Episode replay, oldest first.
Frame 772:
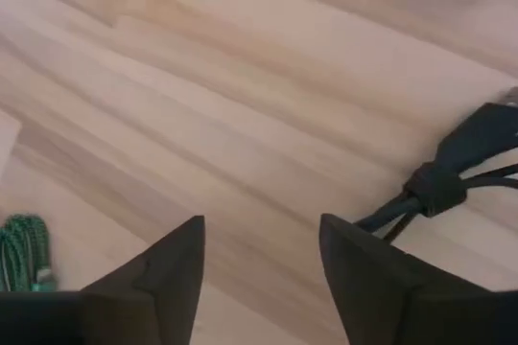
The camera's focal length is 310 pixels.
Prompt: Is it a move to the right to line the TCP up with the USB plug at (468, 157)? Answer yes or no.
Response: yes

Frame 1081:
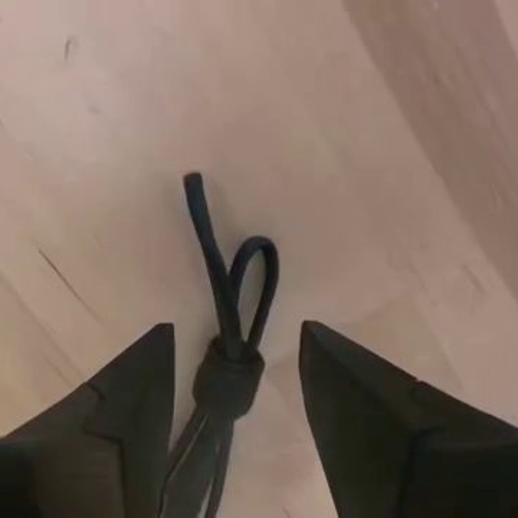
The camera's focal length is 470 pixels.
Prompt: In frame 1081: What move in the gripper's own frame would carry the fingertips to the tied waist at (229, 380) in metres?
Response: left by 0.00 metres, down by 0.02 metres, forward by 0.01 metres

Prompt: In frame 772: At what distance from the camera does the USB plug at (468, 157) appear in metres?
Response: approx. 0.12 metres

